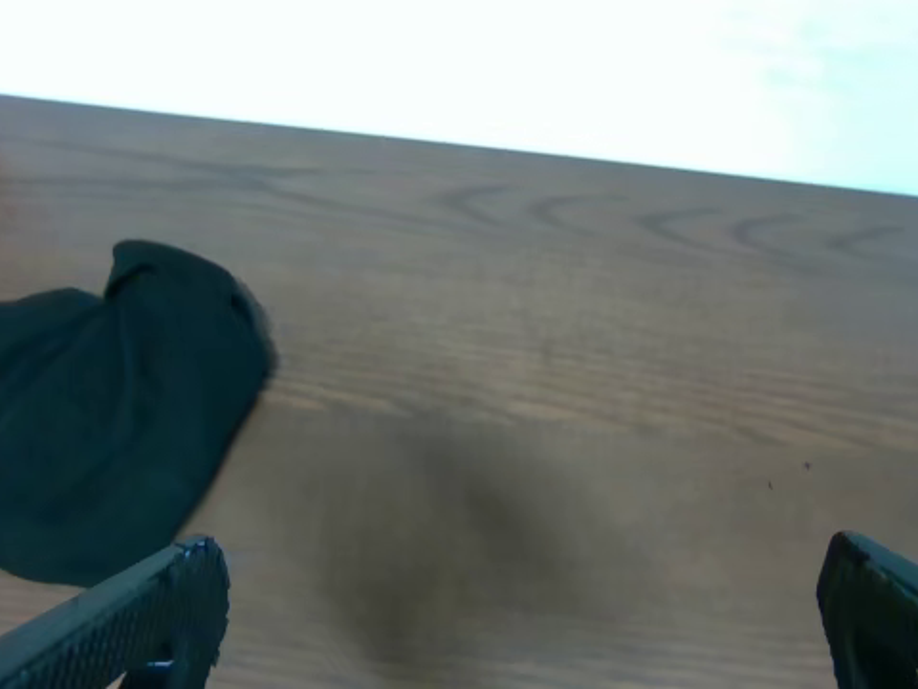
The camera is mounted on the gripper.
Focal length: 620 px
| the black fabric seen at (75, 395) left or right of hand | Left |
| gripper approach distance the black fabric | 24.6 cm |
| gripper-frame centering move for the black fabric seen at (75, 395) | 26.0 cm left; 11.6 cm down |
